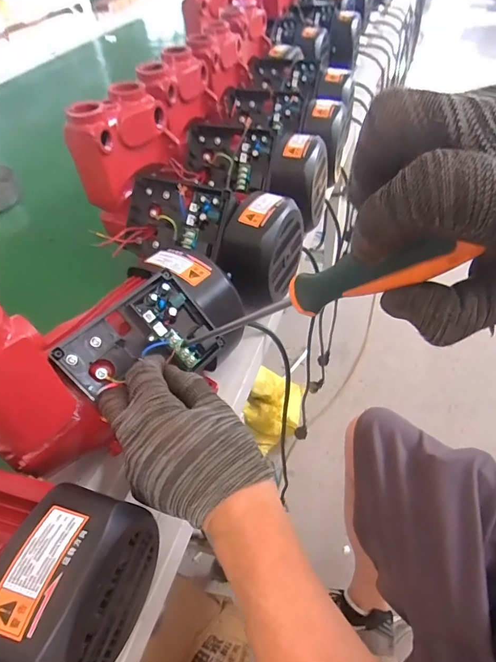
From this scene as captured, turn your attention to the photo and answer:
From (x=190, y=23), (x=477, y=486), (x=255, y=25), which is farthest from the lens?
(x=190, y=23)

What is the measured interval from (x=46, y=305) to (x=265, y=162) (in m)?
0.548

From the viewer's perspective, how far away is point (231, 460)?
262mm

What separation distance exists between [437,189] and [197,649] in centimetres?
84.0

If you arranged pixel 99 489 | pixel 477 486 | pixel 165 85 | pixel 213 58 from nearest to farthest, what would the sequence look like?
pixel 99 489 → pixel 477 486 → pixel 165 85 → pixel 213 58

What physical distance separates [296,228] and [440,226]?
0.377 metres

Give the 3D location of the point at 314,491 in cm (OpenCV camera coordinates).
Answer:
(19.3, 47.2, 109.1)

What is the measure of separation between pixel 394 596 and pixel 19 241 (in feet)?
2.783

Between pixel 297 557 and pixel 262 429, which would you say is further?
pixel 262 429

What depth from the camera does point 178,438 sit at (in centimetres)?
25.7

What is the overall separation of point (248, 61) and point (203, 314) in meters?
0.670

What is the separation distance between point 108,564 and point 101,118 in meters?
0.427

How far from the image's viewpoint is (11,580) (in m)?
0.203

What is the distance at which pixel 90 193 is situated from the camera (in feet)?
1.667

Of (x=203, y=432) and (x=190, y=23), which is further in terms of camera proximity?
(x=190, y=23)

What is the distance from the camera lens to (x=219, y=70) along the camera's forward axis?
2.241 ft

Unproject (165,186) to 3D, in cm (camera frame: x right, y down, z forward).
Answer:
(-9.5, -15.9, 50.9)

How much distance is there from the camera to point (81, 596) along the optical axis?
0.205m

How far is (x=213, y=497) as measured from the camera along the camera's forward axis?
0.253 metres

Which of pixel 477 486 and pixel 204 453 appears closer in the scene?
pixel 204 453

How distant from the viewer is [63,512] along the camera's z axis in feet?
0.759

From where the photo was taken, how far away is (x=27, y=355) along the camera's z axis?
0.810 ft

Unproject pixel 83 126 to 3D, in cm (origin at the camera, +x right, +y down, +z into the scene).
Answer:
(-16.3, -19.6, 45.1)
